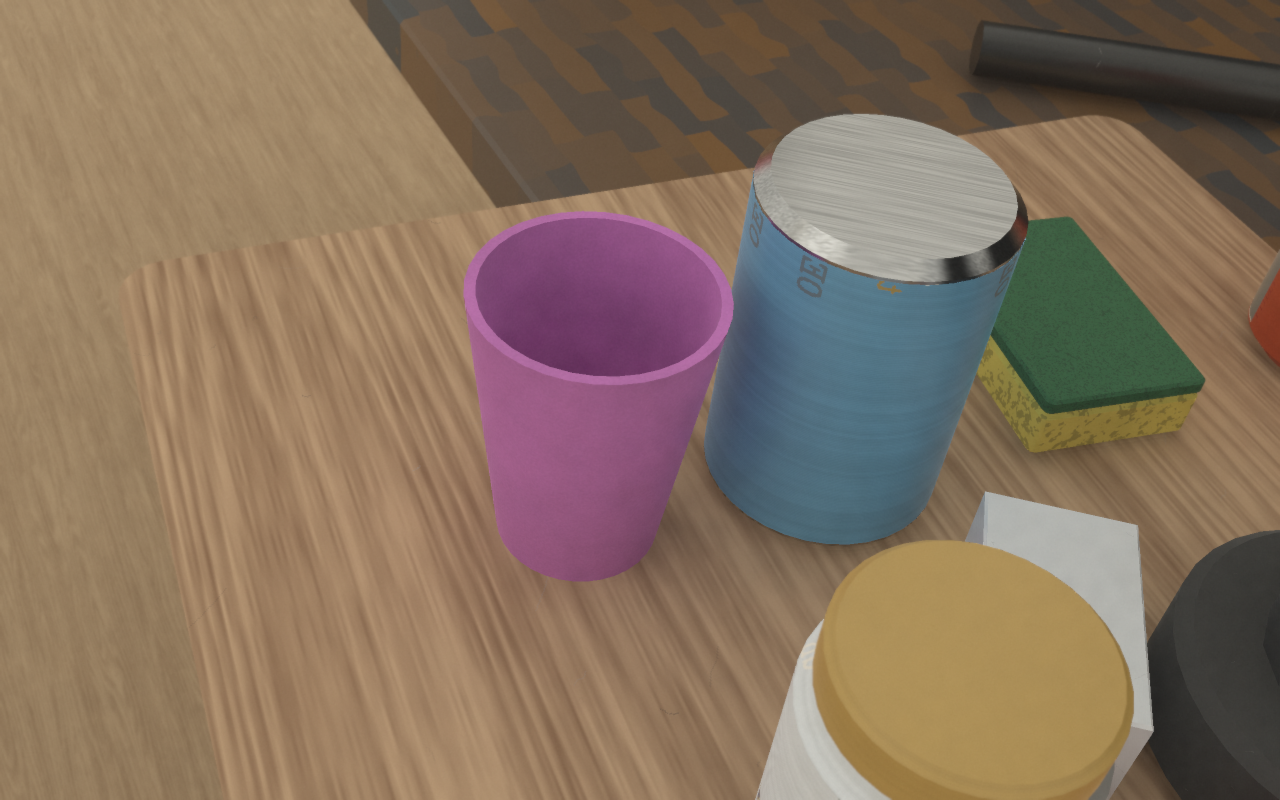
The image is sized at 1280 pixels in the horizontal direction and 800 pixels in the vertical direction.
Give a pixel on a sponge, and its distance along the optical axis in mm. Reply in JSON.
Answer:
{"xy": [1081, 349], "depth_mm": 451}

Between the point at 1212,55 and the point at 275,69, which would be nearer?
the point at 1212,55

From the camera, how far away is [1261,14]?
70.4 centimetres

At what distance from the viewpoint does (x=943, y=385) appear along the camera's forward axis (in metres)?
0.37

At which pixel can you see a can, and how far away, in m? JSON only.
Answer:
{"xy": [857, 323], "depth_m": 0.346}

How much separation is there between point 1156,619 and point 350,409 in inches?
10.07

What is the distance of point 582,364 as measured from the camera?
1.313ft

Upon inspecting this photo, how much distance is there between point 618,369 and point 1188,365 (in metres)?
0.20

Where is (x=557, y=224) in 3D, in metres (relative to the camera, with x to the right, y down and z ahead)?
(-0.023, -0.048, 0.369)

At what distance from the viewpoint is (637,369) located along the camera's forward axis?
39.7 centimetres

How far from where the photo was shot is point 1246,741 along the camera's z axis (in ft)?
1.09

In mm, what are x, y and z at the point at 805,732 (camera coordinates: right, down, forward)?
(31, 63, 257)

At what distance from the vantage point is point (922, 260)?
336mm

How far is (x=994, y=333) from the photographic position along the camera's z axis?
457 mm

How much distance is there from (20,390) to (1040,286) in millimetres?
1480

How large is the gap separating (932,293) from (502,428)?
11.5 cm

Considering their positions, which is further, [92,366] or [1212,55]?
[92,366]

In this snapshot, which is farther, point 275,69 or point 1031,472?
point 275,69

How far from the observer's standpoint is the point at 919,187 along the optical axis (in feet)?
1.18
